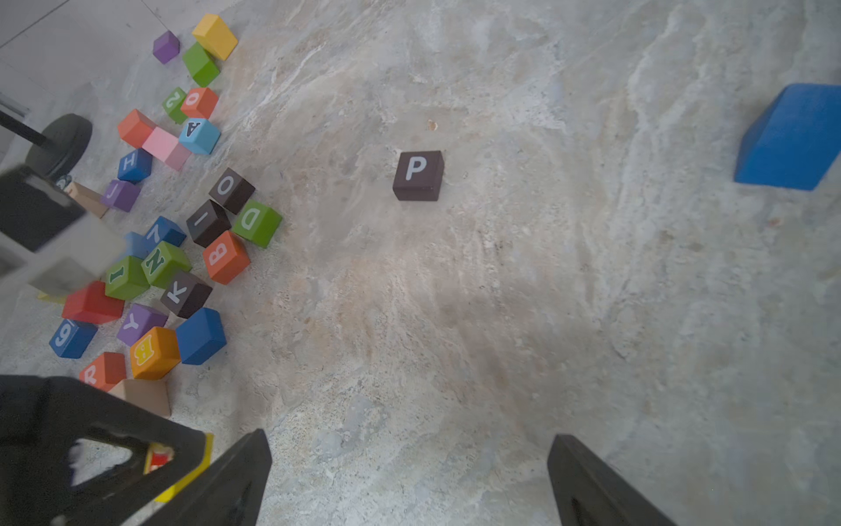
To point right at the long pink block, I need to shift 0.282 m left and 0.066 m up.
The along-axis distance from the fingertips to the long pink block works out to 0.298 m.
